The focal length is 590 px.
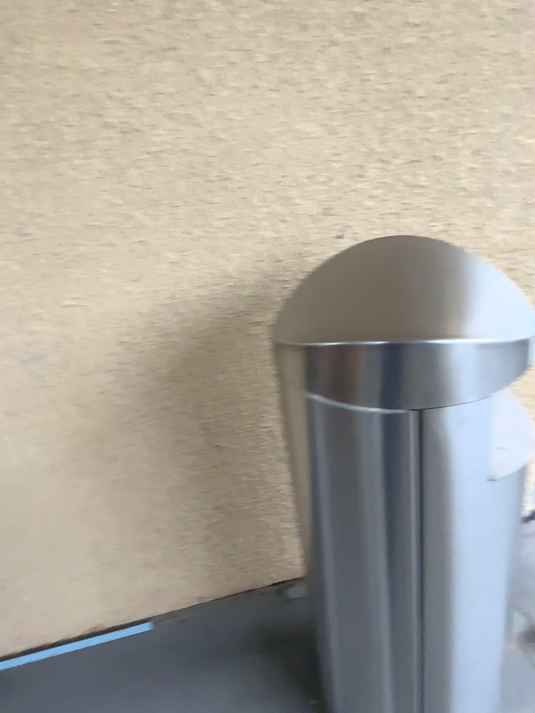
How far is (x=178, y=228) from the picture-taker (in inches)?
47.2

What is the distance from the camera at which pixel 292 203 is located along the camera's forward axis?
1.22m

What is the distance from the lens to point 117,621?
166 centimetres

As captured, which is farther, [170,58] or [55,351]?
[55,351]

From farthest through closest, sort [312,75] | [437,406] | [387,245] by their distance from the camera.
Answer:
[312,75]
[387,245]
[437,406]

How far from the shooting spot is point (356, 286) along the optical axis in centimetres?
88

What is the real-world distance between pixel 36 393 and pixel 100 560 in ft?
1.74

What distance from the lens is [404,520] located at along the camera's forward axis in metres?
0.86

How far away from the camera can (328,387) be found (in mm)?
797

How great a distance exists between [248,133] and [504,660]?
4.09ft

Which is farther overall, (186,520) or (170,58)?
(186,520)

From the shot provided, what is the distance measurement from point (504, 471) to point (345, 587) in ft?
1.04

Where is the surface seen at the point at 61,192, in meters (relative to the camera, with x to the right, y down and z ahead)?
(-0.39, -0.30, 1.12)

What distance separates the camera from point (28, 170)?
1.09 m

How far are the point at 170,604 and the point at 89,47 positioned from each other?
1.40 meters

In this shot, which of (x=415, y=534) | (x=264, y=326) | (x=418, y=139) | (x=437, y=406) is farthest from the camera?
(x=264, y=326)

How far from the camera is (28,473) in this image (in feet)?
4.56

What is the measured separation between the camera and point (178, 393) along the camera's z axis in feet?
4.51

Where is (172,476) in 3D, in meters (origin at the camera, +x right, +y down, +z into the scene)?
(-0.23, 0.32, 1.48)

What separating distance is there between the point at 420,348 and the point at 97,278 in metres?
0.73

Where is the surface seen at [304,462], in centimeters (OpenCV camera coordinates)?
(8, 24, 127)

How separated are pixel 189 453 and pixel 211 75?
2.80 ft

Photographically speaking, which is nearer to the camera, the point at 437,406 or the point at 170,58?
the point at 437,406
